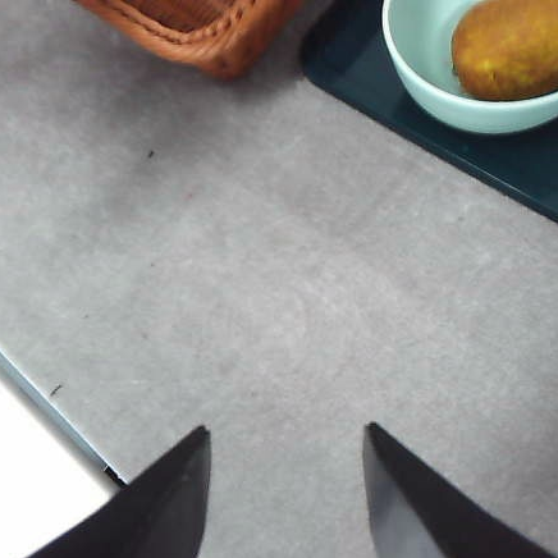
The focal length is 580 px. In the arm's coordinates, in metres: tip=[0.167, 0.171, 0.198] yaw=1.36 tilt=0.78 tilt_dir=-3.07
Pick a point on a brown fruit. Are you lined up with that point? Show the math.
Brown fruit: pixel (526, 47)
Spot straight below the gripper: (376, 494)
Error right in the image ≈ 0.088 m
Error up in the image ≈ 0.205 m
Image right, in the arm's axes = (cos(yaw), sin(yaw)) = (cos(1.36), sin(1.36)) = (0.209, 0.978)
Image up, in the arm's axes = (-sin(yaw), cos(yaw)) = (-0.978, 0.209)
Move = error right * image right + error up * image up = 0.088 * (0.209, 0.978) + 0.205 * (-0.978, 0.209) = (-0.182, 0.129) m
Goal = tip + move = (0.167, 0.171) + (-0.182, 0.129) = (-0.015, 0.300) m
Distance to move = sqrt((-0.182)^2 + 0.129^2) = 0.223 m
Lined up (within 0.02 m)? 0.223 >= 0.02, so no
